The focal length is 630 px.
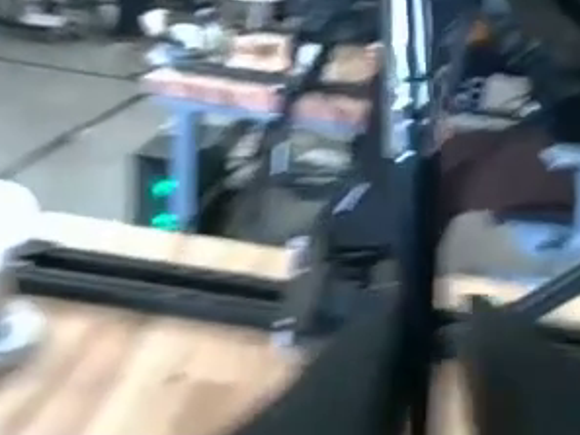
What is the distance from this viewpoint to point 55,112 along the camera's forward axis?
12.923ft

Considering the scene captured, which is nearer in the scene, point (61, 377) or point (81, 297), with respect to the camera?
point (61, 377)

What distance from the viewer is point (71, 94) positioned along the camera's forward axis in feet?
14.019

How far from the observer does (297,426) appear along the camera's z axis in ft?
0.202

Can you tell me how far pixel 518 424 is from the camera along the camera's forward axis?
7.7cm

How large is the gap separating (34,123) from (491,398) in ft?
12.974

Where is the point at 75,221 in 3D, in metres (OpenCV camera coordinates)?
(-0.261, 0.005, 0.829)

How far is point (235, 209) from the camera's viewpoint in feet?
7.820

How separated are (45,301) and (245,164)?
1939 millimetres

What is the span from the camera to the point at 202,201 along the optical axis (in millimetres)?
2037

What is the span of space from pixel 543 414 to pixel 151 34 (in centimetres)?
541.2

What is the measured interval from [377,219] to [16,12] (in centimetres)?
530.2

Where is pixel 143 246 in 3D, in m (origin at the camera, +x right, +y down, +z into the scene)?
(-0.170, 0.035, 0.785)

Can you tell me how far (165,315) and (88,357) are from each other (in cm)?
9.3

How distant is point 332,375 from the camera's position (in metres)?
0.073

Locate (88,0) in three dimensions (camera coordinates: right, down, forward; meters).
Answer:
(-1.525, -1.676, 5.148)

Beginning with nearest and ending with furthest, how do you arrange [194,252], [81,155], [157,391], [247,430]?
[247,430], [157,391], [194,252], [81,155]

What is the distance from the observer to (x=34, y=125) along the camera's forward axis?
12.154 ft

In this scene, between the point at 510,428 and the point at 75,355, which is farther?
the point at 75,355

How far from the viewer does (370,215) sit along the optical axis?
58.2cm

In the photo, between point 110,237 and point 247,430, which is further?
point 110,237

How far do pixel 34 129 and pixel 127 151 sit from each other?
554 millimetres

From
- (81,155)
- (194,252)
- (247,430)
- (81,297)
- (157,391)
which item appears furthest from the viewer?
(81,155)
